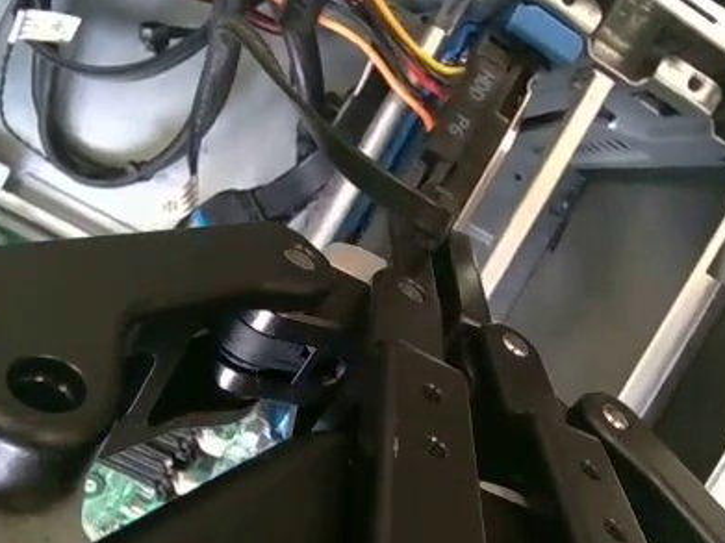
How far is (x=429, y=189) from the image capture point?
0.17m

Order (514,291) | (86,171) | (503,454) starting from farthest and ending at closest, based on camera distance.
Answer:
(514,291), (86,171), (503,454)

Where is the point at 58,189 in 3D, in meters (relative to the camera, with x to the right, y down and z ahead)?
(-0.127, -0.034, 0.312)

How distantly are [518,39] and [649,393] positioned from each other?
8.9cm

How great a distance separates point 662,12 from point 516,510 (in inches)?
4.72

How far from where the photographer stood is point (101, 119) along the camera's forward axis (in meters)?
0.31

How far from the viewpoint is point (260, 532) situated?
0.236ft

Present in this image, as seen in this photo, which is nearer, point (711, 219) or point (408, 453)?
point (408, 453)

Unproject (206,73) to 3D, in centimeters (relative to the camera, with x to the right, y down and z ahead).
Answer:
(-5.5, -7.1, 26.4)

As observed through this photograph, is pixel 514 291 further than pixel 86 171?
Yes

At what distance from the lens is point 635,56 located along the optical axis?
0.17m

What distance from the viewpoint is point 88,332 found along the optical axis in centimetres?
7.8

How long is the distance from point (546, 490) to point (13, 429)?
0.06m

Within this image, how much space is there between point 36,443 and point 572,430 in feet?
0.23

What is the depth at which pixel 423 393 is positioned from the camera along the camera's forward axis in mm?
93

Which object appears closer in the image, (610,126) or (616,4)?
(616,4)

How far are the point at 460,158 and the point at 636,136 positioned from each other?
7.0cm

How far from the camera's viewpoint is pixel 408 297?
0.12 meters

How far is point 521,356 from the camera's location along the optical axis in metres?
0.12

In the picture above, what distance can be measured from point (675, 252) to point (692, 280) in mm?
38

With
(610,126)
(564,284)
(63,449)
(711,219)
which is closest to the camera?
(63,449)

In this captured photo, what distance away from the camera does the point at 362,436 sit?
0.09 m

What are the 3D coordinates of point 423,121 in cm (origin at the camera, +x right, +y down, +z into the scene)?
(1.4, -3.5, 17.2)
